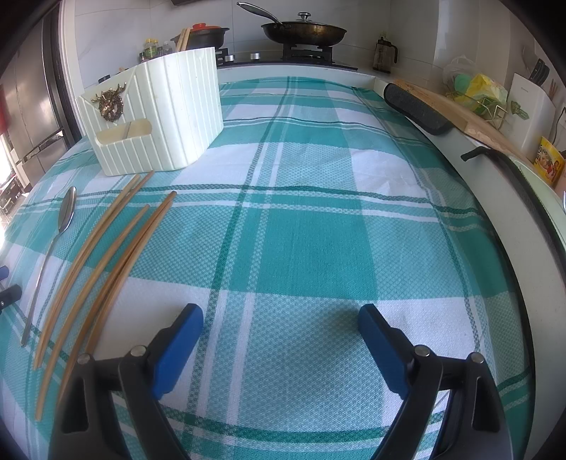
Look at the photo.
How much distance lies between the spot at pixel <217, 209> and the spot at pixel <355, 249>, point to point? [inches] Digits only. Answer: 4.3
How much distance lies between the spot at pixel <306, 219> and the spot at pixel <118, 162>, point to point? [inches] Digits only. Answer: 9.2
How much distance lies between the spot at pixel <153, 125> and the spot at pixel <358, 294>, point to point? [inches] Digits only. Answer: 8.9
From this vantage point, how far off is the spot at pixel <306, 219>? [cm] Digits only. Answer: 15.9
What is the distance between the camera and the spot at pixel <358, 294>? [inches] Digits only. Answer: 4.8
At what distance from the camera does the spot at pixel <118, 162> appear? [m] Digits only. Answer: 0.197
